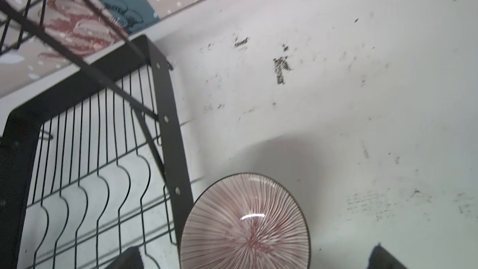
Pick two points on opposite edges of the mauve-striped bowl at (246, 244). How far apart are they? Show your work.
Physical size ≈ 11.2 cm
Edges: (181, 242), (309, 262)
Size in the image = √((309 - 181)² + (262 - 242)²) = 130 px
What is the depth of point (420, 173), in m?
0.24
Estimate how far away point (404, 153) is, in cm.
25.4
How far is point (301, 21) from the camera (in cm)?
36.8
